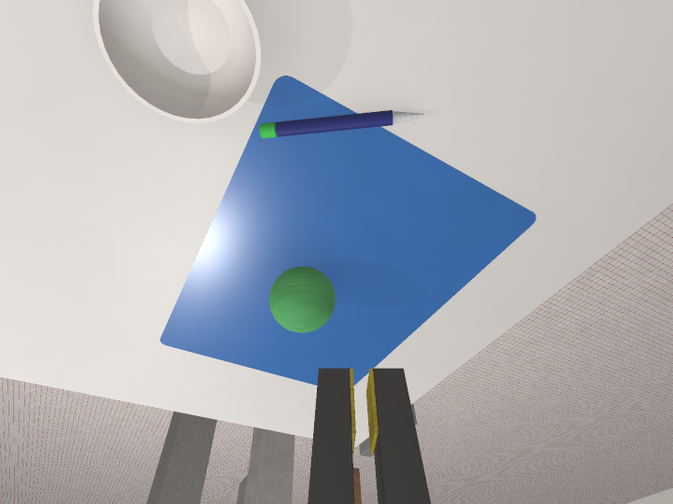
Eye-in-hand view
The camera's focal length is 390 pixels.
Relative to the camera, the bowl at pixel <181, 54> sits at a depth of 259 millimeters.
The range from the camera to the ball at pixel <302, 299> is 347 millimeters.
The distance of the spot at <106, 174> from the bowl at pixel <181, 54> is about 126 millimeters.
The image puts the pen at pixel <334, 123> at a depth of 286 millimeters.
The z-distance from the camera to the spot at <649, 356> is 2097 millimeters.
Along the camera's viewing axis, the spot at <349, 80> is 277 millimeters out.
In this photo, of the spot at <246, 118> and the spot at <145, 413>, the one closer to the camera is the spot at <246, 118>.
Of the spot at <197, 105> and the spot at <106, 174>, the more remote from the camera is the spot at <106, 174>.
